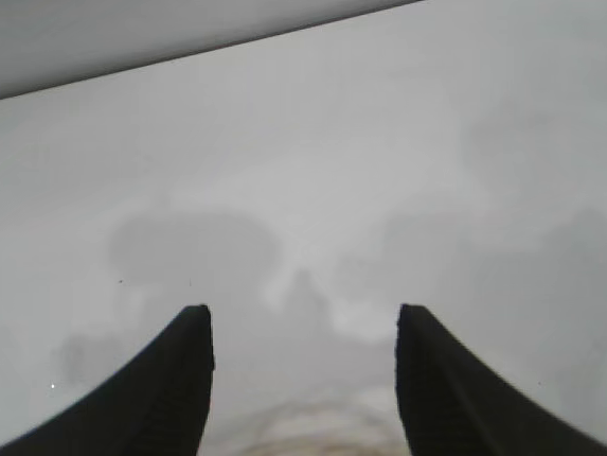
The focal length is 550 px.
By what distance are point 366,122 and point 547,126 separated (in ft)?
0.33

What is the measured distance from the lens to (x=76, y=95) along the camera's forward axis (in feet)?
1.06

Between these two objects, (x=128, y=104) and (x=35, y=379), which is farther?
(x=128, y=104)

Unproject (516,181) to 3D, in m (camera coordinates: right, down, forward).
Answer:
(0.114, -0.025, 0.294)

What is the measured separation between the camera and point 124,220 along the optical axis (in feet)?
0.92

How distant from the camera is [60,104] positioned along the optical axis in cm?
31.9

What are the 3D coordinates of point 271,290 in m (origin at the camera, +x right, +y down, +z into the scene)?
(-0.016, 0.031, 0.278)

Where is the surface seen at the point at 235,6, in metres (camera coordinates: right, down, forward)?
(-0.044, -0.142, 0.352)

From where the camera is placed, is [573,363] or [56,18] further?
[56,18]

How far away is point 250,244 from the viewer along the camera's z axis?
0.28m

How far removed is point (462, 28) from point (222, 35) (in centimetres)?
15.6

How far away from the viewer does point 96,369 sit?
26.8 cm

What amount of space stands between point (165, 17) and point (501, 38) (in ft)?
0.67

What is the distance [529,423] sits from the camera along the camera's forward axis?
77mm

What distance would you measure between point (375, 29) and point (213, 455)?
25.4 centimetres

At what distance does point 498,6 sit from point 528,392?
221mm

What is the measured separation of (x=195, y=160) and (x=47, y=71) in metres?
0.14

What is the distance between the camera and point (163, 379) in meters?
0.09

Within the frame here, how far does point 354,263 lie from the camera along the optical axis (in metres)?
0.28

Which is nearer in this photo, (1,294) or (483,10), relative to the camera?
(1,294)

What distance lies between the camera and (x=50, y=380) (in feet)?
0.87
